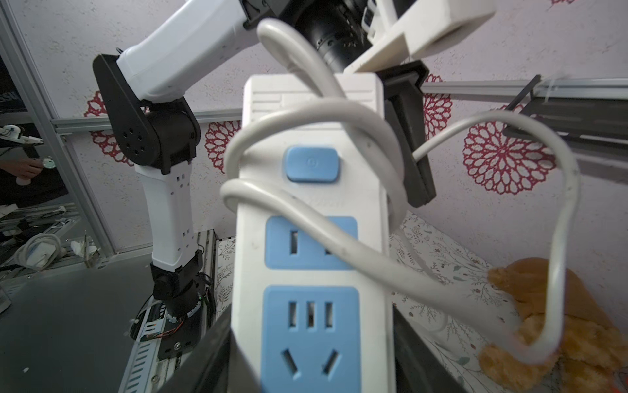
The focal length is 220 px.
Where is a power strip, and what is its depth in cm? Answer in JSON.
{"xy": [312, 314], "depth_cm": 7.6}
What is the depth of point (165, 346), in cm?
42.6
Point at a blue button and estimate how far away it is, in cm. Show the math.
Location: (310, 164)
Opposite edges: (284, 164), (338, 164)
Size in the image = 338 - 284 = 54 px
True size ~ 2.0 cm
Distance from the camera = focal length * true size / size in the image = 220 * 2.0 / 54 = 8.1 cm
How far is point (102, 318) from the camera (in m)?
0.492
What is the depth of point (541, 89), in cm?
44.9
